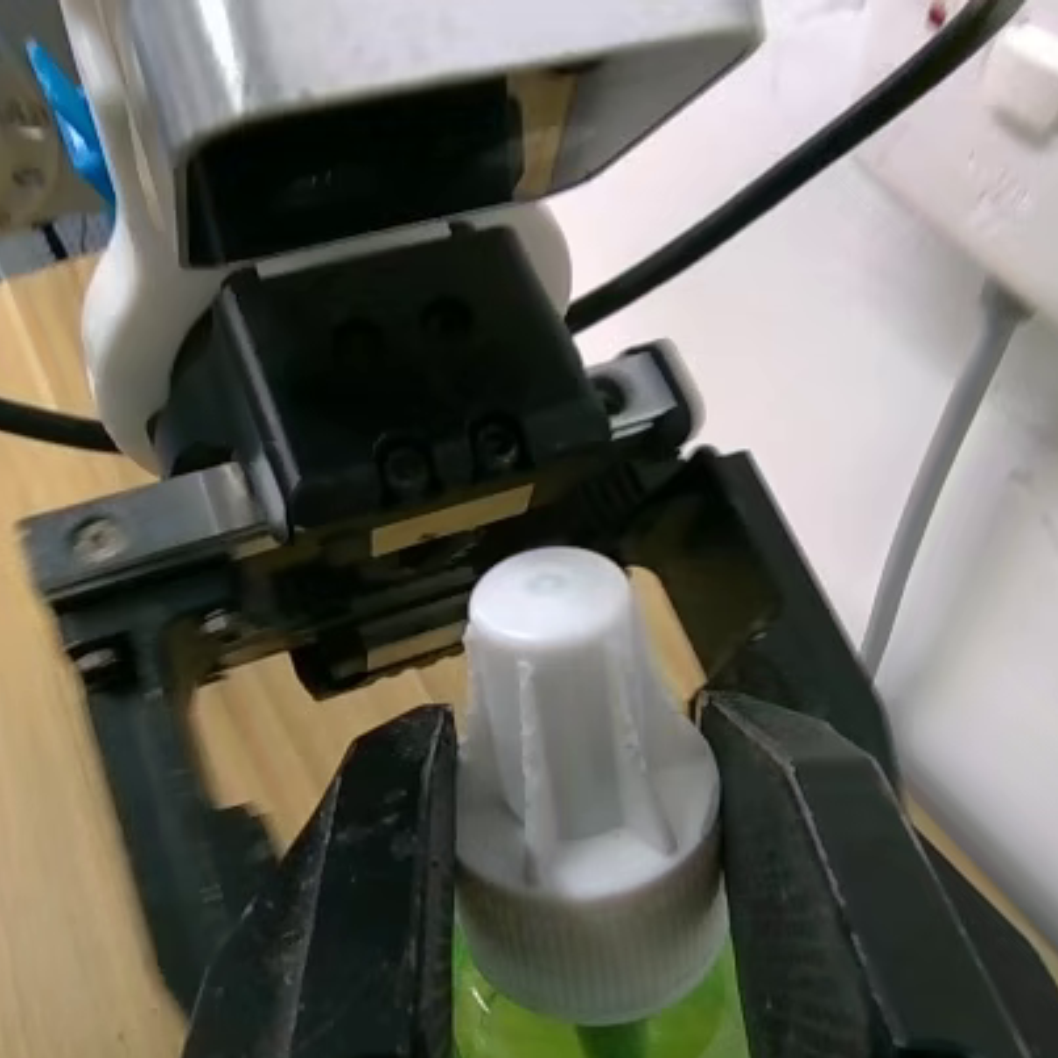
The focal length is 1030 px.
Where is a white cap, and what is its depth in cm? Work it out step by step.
Position in the image: (589, 786)
Endpoints: (592, 552), (592, 1022)
Size in the image = 1022 - 552 = 470 px
Actual size ≈ 4.2 cm
Distance from the camera = focal length × actual size / size in the image = 1030 × 4.2 / 470 = 9.2 cm
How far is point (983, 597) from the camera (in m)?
0.289
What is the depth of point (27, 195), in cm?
16.9
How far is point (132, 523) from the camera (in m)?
0.113
